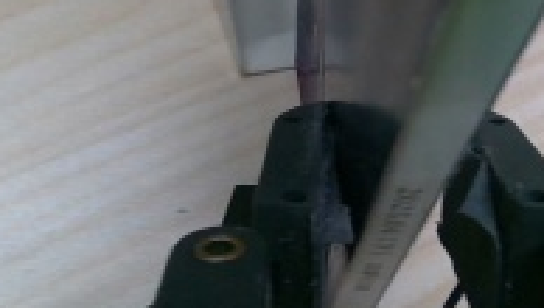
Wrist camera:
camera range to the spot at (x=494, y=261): 74 millimeters
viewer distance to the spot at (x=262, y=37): 159 millimeters
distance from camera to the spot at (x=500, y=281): 74 millimeters
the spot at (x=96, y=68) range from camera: 148 millimeters
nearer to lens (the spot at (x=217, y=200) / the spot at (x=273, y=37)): the spot at (x=217, y=200)
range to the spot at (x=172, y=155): 138 millimeters
